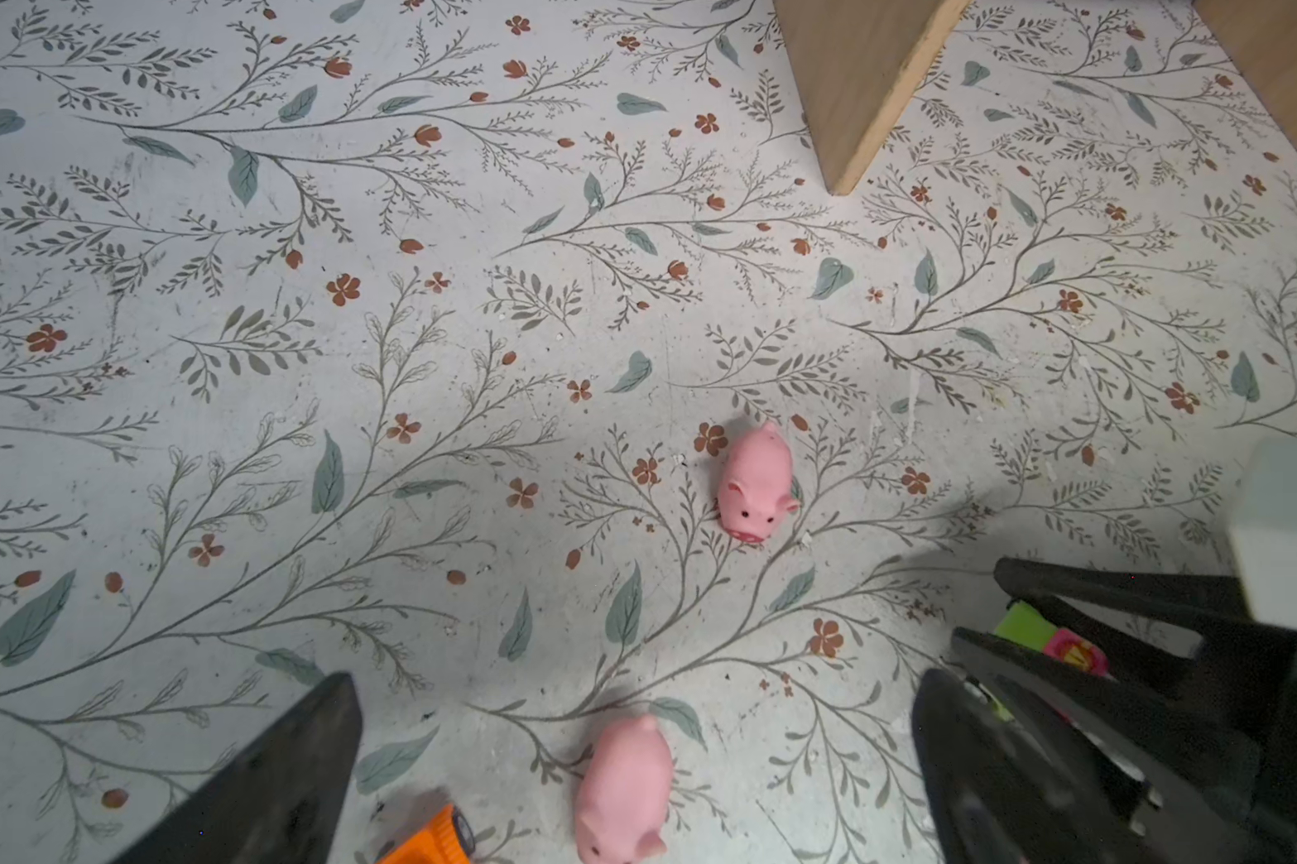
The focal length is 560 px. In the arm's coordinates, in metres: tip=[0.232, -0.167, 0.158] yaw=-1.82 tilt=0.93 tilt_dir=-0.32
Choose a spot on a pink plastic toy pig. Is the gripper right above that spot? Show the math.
Pink plastic toy pig: pixel (623, 795)
Going straight down, the gripper lands at: (592, 692)
Error right in the image ~ 0.011 m
Error up in the image ~ -0.029 m
Image right, in the arm's axes = (cos(yaw), sin(yaw)) = (cos(-1.82), sin(-1.82)) = (-0.247, -0.969)
Image up, in the arm's axes = (-sin(yaw), cos(yaw)) = (0.969, -0.247)
Move = error right * image right + error up * image up = 0.011 * (-0.247, -0.969) + (-0.029) * (0.969, -0.247) = (-0.031, -0.003) m
Goal = tip + move = (0.232, -0.167) + (-0.031, -0.003) = (0.201, -0.170) m
Distance to move = sqrt((-0.031)**2 + (-0.003)**2) = 0.031 m
Lined up (within 0.02 m)? 0.031 >= 0.02, so no
